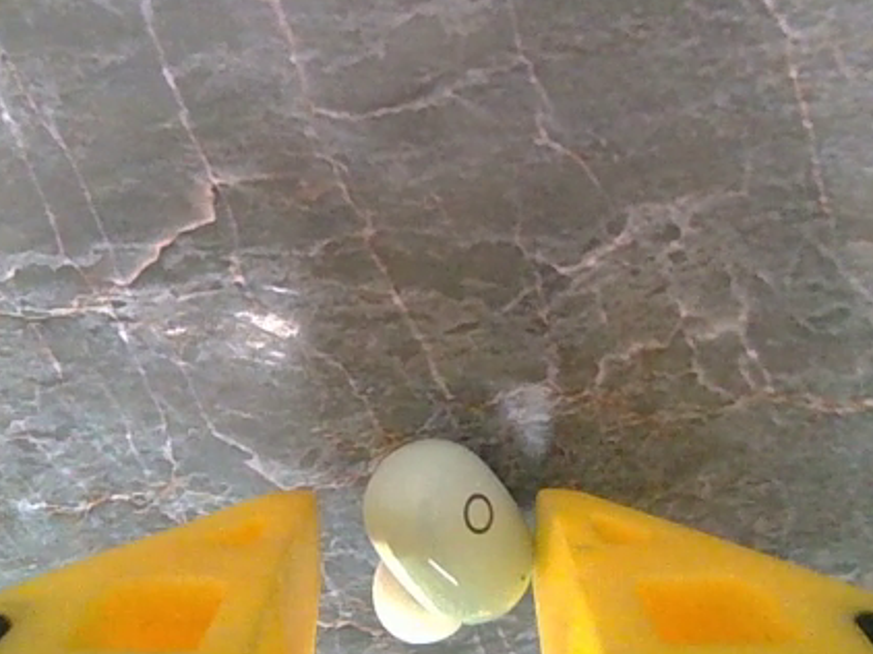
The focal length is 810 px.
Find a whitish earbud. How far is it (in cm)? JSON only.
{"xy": [447, 537], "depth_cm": 8.6}
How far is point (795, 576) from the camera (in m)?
0.07
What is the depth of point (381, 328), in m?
0.09
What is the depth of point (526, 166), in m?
0.08
